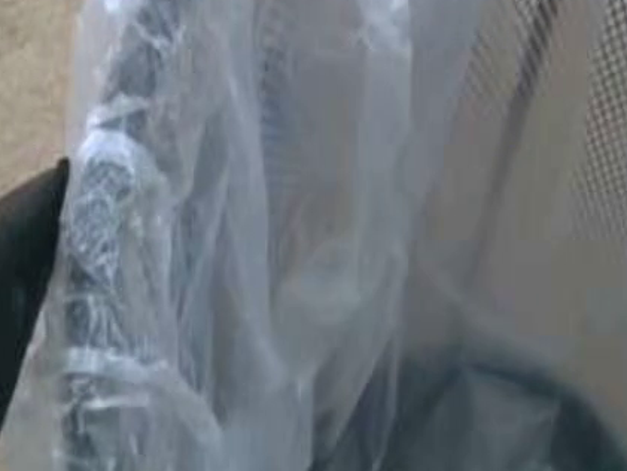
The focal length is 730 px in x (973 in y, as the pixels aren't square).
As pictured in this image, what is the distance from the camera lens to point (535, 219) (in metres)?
0.280

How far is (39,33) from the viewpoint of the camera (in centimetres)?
44.4

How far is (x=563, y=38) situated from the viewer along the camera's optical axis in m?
0.228

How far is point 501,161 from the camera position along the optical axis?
26.6 cm

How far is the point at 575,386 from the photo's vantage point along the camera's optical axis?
0.329 metres

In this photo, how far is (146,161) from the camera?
0.420ft

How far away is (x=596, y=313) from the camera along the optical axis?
0.298m

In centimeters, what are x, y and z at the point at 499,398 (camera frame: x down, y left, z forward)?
(5.6, -8.6, 33.6)

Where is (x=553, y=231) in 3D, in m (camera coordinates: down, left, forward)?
(-0.001, -0.094, 0.282)

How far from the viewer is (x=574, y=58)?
232mm

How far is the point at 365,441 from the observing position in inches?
12.87
